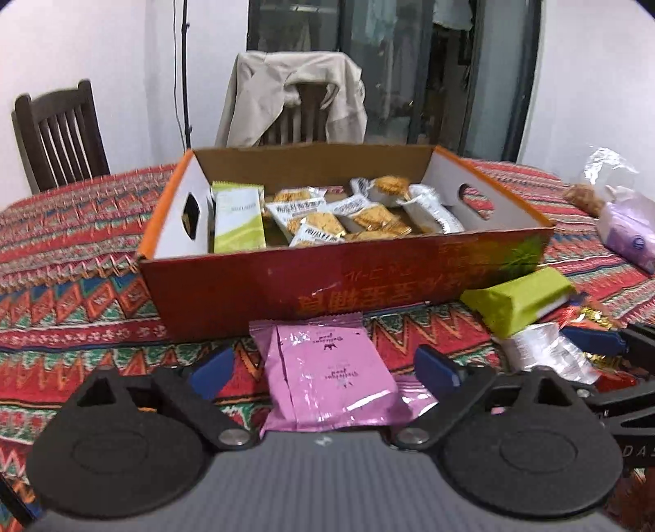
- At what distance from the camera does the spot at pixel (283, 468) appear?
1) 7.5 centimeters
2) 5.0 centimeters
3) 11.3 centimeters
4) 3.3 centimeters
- 2
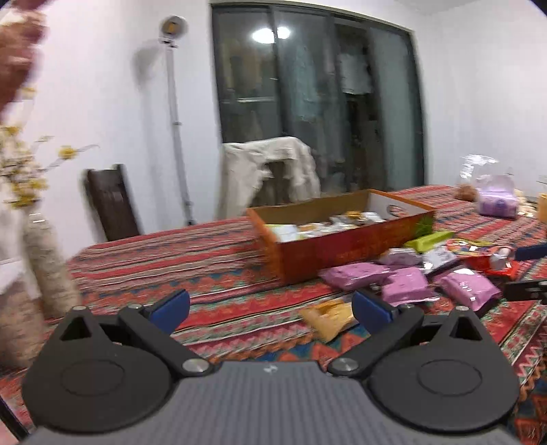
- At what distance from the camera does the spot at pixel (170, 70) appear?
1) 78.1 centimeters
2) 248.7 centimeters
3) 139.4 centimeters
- 3
